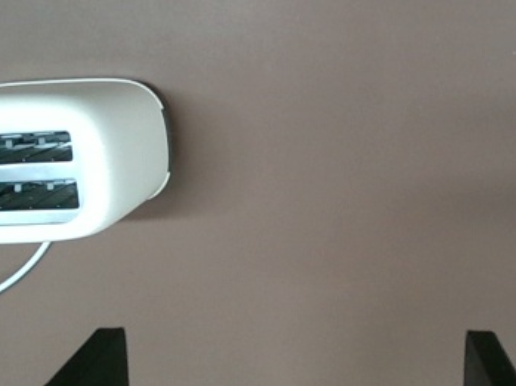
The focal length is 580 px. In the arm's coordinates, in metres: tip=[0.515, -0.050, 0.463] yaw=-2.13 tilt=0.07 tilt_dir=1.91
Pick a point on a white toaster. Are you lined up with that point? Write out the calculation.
White toaster: at (8, 167)
Going straight down, the gripper lands at: (342, 142)
Offset right in the image ≈ -0.291 m
Offset up in the image ≈ 0.002 m
Image right, in the arm's axes = (cos(yaw), sin(yaw)) = (cos(-2.13), sin(-2.13)) = (-0.531, -0.848)
Image up, in the arm's axes = (-sin(yaw), cos(yaw)) = (0.848, -0.531)
Move = offset right × image right + offset up × image up = -0.291 × (-0.531, -0.848) + 0.002 × (0.848, -0.531) = (0.156, 0.246) m
Goal = tip + move = (0.515, -0.050) + (0.156, 0.246) = (0.671, 0.196) m
Length of the move = √(0.156² + 0.246²) = 0.291 m
Lined up (within 0.02 m)? 0.291 ≥ 0.02, so no
